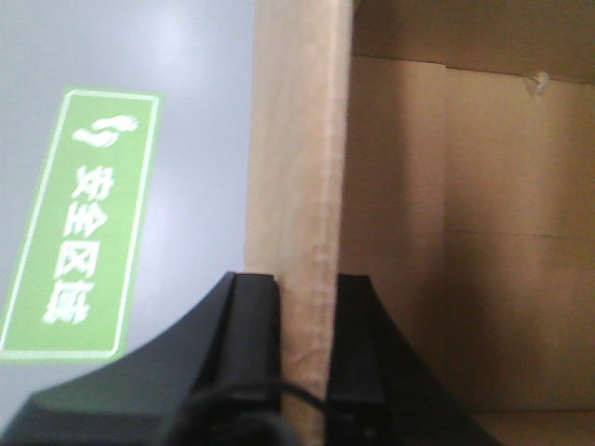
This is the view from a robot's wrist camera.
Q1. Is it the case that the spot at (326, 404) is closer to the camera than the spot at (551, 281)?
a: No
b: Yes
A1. b

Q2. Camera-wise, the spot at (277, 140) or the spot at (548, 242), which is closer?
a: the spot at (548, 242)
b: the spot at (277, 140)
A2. b

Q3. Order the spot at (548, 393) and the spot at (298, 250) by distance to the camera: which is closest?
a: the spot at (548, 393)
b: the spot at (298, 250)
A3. b

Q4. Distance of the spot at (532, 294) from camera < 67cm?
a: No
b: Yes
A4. b

